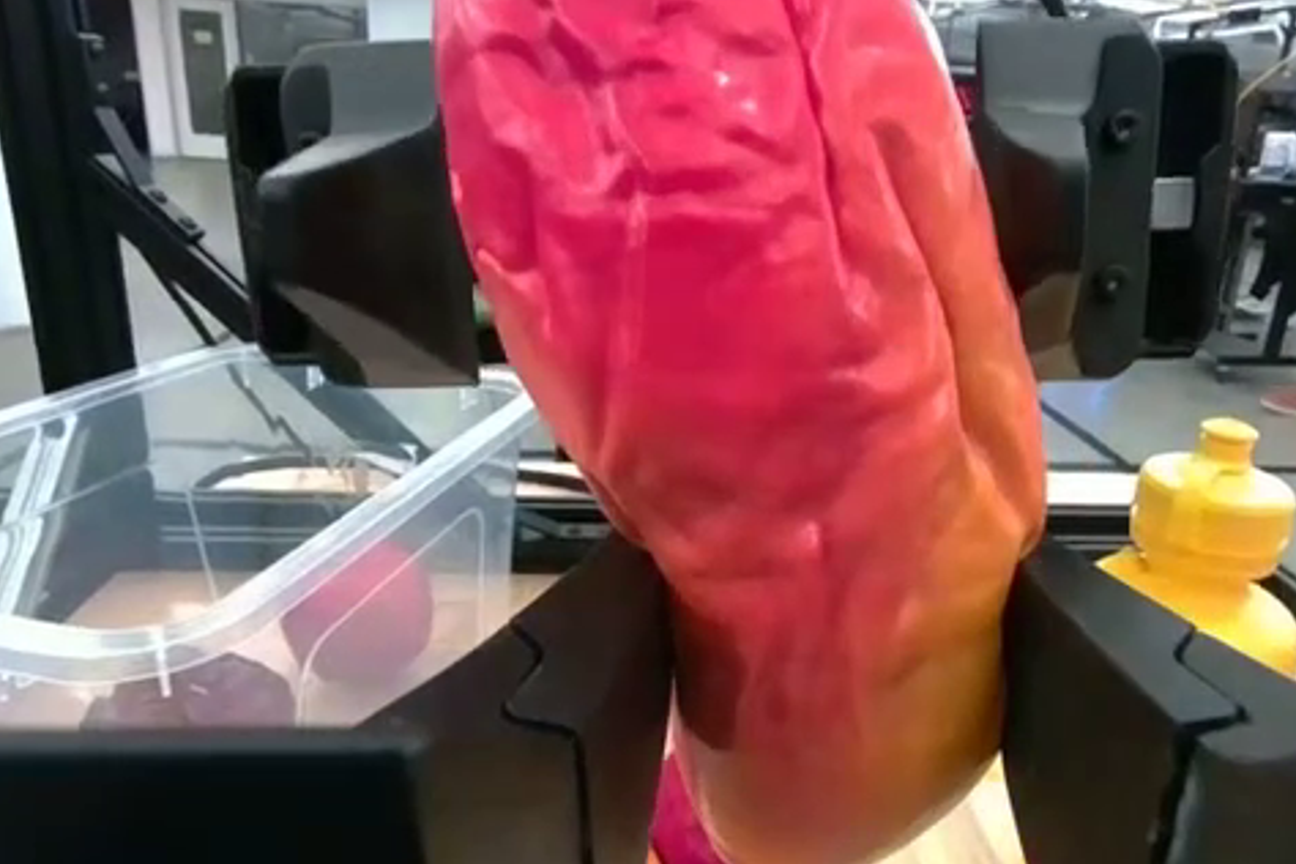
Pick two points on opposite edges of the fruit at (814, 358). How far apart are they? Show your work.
Actual span ≈ 4.8 cm
Edge pixels: (541, 417), (1015, 315)
Span in pixels = √((1015 − 541)² + (417 − 315)²) = 485 px
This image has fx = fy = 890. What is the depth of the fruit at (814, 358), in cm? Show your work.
Distance = focal length × actual span ÷ span in pixels = 890 × 4.8 ÷ 485 = 8.8 cm
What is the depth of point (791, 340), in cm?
7.8
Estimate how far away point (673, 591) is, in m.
0.088
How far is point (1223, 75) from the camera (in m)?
0.158
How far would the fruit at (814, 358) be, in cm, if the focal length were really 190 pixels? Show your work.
Distance = focal length × actual span ÷ span in pixels = 190 × 4.8 ÷ 485 = 1.9 cm
